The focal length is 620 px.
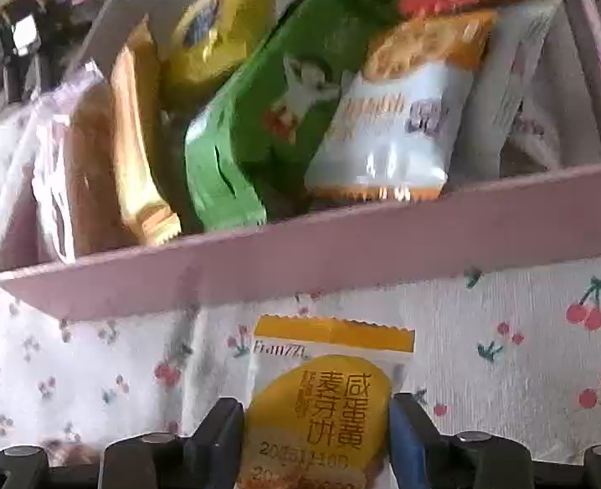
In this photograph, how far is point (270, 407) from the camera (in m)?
0.130

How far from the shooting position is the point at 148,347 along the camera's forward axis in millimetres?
244

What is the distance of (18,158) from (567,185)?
1.195 ft

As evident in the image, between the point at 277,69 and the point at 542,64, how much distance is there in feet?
0.322

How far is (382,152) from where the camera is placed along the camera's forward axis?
0.175 metres

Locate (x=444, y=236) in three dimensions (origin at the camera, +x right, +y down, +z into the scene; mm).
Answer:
(42, -2, 179)

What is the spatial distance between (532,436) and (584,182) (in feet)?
0.235

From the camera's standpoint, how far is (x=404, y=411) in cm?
11.6

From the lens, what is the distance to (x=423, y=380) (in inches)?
7.39

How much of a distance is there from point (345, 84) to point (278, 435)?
12.3 centimetres

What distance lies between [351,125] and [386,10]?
61mm

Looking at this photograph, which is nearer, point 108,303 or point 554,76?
point 554,76

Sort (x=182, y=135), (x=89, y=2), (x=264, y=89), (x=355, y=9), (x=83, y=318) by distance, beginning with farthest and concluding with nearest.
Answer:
(x=89, y=2) → (x=83, y=318) → (x=182, y=135) → (x=355, y=9) → (x=264, y=89)

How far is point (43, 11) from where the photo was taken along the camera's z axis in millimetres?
1180

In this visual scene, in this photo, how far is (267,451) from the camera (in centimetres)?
12.7

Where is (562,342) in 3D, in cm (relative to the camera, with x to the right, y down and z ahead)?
(7.7, 2.9, 17.2)

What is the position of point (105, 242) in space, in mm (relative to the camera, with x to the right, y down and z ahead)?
(-81, -1, 250)

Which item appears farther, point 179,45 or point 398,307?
point 179,45

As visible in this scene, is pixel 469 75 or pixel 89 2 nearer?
pixel 469 75

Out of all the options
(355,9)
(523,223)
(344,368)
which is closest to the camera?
(344,368)

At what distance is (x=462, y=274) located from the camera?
0.199 metres

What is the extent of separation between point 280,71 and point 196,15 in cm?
8.9

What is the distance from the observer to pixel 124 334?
254 mm
